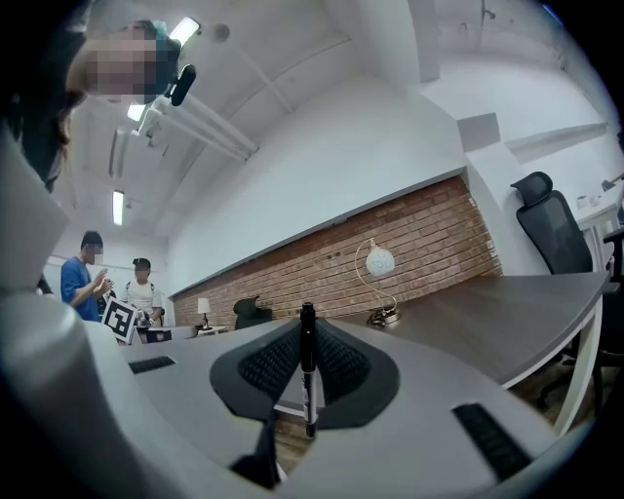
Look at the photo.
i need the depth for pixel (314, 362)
Roughly 10.0 cm
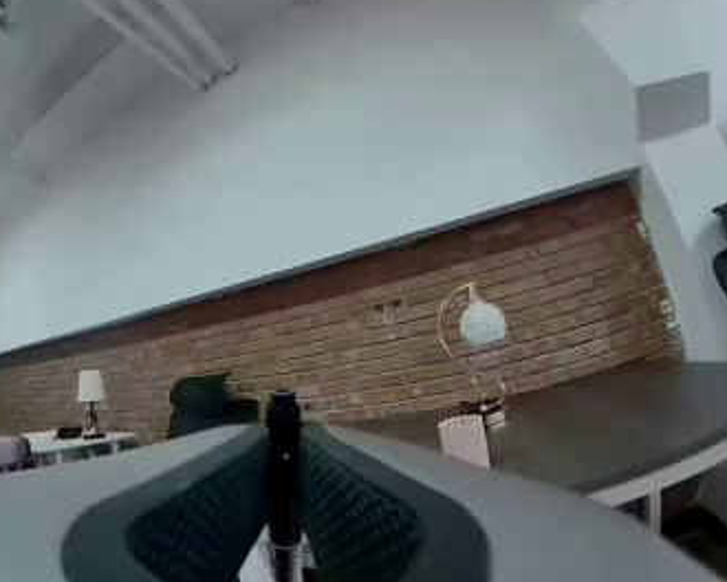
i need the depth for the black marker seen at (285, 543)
Roughly 10.5 cm
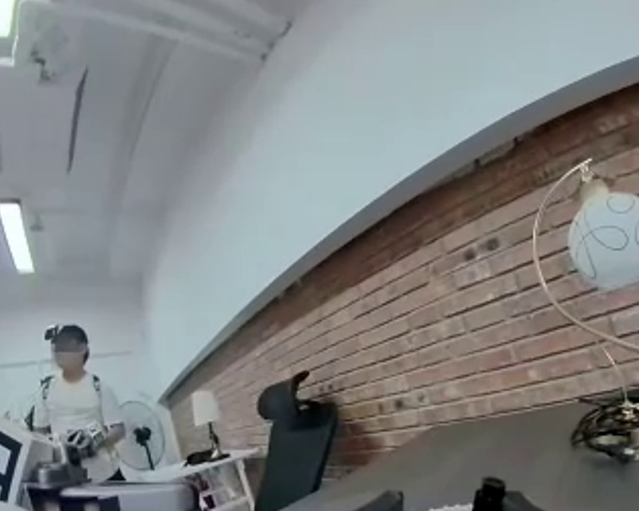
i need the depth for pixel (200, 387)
Roughly 261.8 cm
